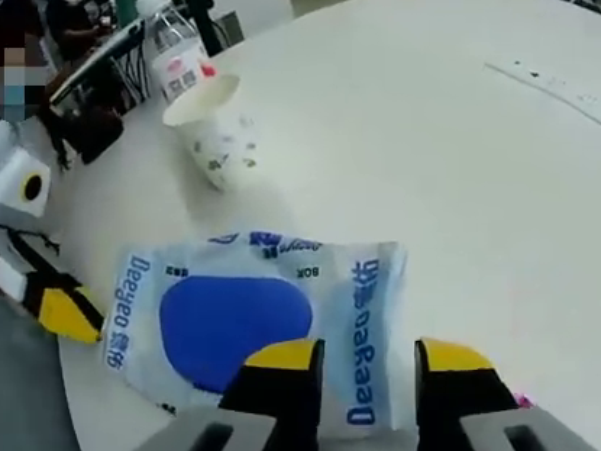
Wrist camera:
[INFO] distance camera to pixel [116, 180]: 0.356 metres
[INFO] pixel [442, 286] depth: 0.158 metres
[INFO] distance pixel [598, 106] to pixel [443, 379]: 0.340 metres
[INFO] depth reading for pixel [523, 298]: 0.135 metres
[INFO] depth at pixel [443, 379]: 0.074 metres
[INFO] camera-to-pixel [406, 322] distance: 0.153 metres
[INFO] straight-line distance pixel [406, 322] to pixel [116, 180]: 0.384 metres
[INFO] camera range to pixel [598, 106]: 0.189 metres
